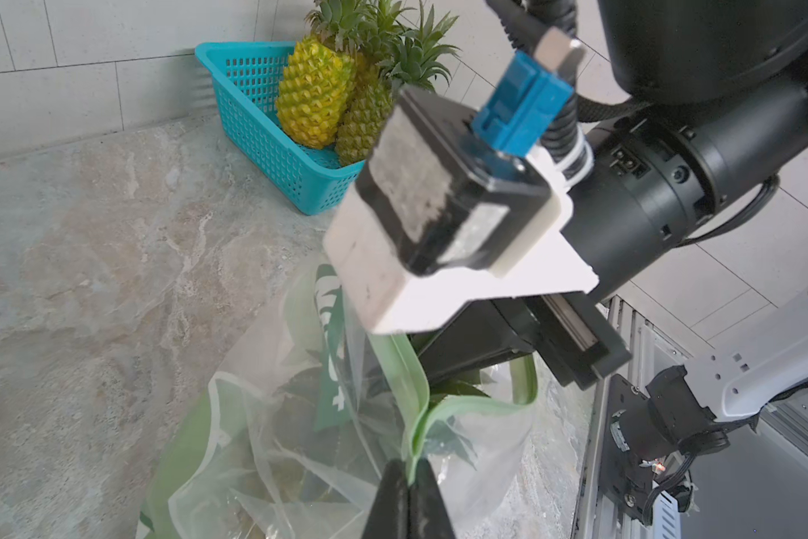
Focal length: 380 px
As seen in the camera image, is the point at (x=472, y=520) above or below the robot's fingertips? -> Below.
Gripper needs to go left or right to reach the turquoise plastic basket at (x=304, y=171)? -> Left.
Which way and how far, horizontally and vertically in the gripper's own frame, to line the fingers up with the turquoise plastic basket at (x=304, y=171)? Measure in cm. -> Left by 13.2 centimeters, down by 3.6 centimeters.
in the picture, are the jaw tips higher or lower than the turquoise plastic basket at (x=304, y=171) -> Lower.
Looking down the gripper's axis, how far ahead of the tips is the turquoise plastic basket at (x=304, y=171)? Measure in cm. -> ~39.6 centimeters.
